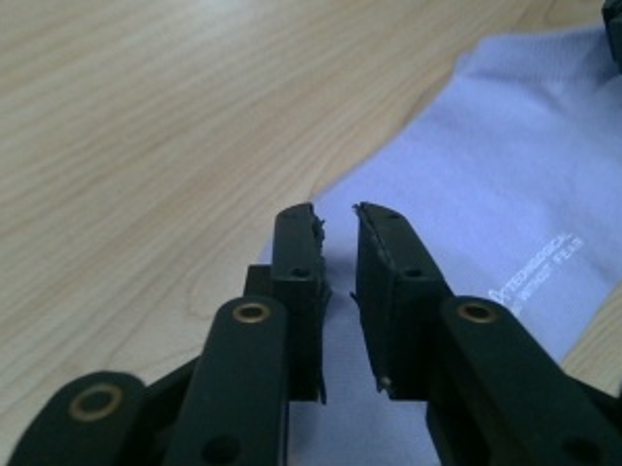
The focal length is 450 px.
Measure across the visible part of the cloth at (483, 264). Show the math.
Actual span ≈ 8.6 cm
Edges: (377, 154), (566, 350)
Span in pixels = √((566 - 377)² + (350 - 154)²) = 272 px
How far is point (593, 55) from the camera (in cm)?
17.7
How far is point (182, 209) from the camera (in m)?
0.150
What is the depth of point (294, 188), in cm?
15.6
